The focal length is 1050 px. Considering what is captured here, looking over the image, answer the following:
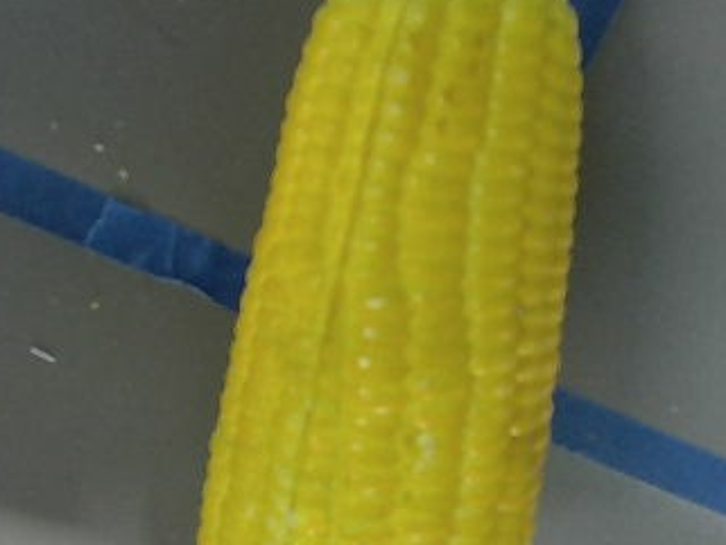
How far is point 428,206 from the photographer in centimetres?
13.6

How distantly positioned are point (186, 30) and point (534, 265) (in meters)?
0.072

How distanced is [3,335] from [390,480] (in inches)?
3.13

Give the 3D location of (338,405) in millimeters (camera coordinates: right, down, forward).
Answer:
(-3, 18, 139)

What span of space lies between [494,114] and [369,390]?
40 millimetres

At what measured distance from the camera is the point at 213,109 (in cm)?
17.5

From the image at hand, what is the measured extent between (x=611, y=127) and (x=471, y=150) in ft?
0.173

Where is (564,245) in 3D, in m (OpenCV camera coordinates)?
(0.028, -0.004, 0.147)

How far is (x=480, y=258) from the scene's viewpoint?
0.451 feet

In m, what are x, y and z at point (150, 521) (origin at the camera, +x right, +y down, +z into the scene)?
(-0.038, 0.045, 0.190)

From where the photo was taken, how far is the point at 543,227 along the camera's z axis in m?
0.142

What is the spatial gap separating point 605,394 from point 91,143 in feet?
0.331

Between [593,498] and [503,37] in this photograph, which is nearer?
[503,37]

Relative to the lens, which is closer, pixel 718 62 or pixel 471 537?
pixel 471 537

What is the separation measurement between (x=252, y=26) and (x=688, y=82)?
7.5cm

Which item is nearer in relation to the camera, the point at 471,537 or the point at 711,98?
the point at 471,537

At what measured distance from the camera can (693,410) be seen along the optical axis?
0.193m

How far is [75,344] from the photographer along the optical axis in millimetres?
182

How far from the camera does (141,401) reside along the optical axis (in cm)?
18.5

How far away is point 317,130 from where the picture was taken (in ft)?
0.466

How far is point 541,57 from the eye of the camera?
0.456 ft
